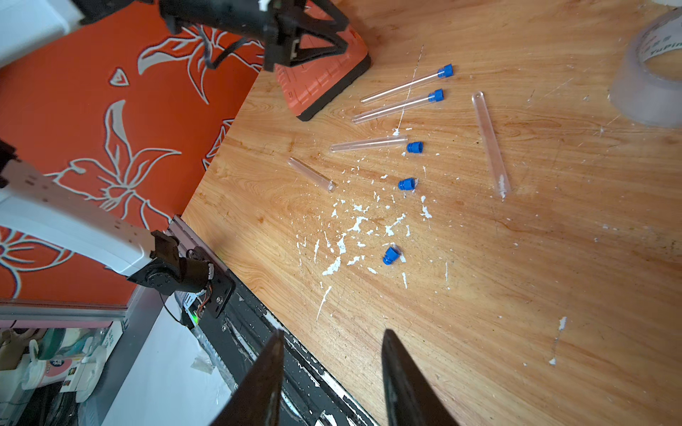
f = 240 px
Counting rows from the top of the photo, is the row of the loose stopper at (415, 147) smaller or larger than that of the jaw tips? smaller
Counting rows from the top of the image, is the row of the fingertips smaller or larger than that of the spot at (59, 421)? smaller
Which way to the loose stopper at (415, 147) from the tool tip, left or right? right
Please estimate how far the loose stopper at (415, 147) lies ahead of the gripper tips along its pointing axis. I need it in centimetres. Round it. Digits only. 29
